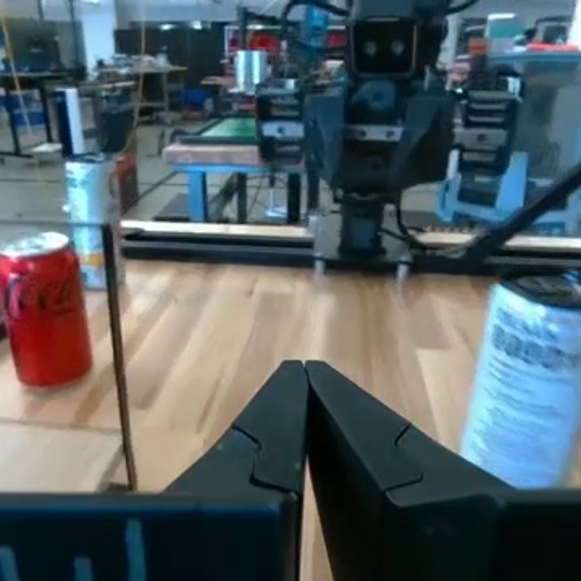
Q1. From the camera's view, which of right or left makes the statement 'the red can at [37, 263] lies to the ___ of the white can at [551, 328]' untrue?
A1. right

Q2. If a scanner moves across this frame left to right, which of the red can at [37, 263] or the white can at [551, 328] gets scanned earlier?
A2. the red can

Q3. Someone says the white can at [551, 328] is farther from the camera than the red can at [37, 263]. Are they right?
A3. no

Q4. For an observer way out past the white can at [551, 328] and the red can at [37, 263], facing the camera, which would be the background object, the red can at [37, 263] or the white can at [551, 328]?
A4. the white can

